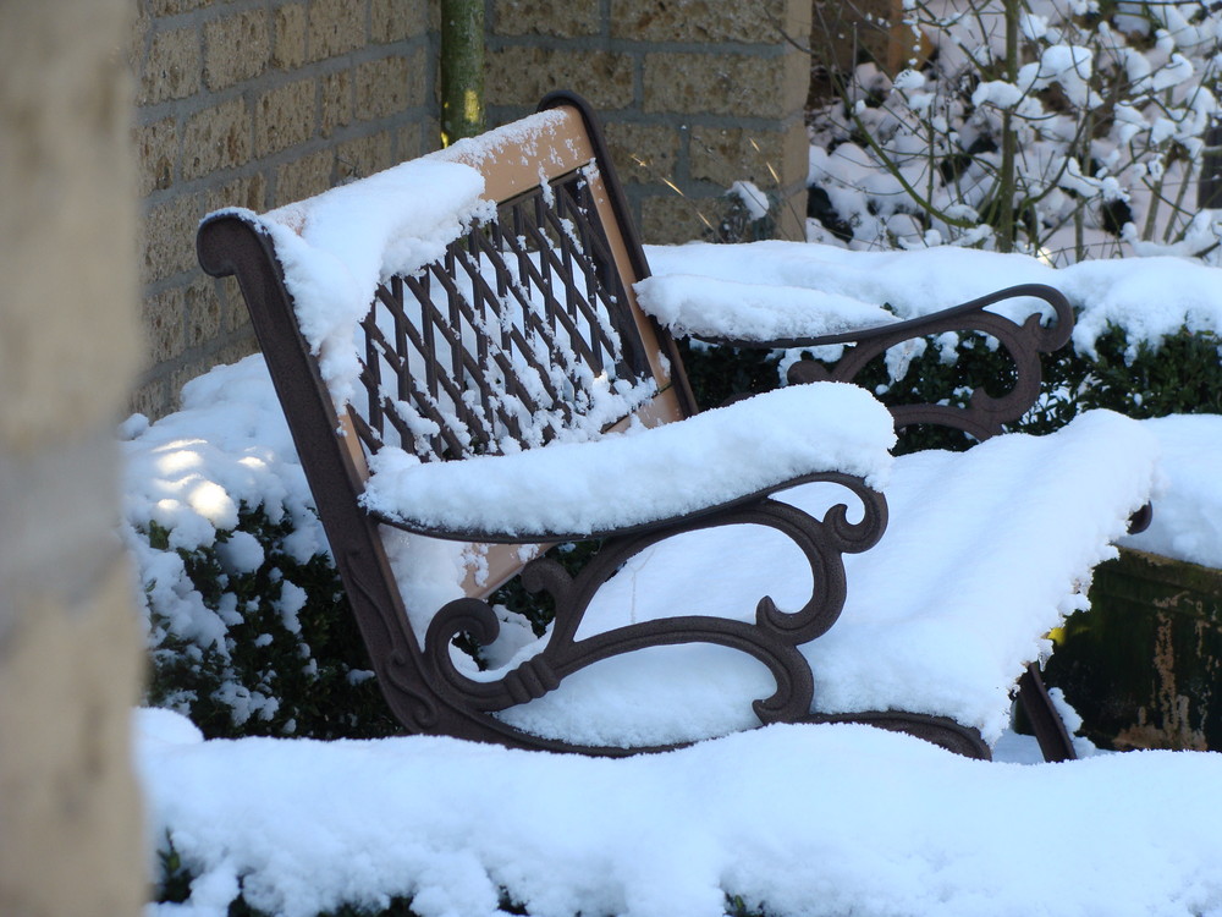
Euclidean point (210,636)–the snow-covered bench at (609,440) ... 0.44 m
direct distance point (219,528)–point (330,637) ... 0.23 m
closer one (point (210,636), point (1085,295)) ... point (210,636)
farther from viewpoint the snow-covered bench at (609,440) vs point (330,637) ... point (330,637)
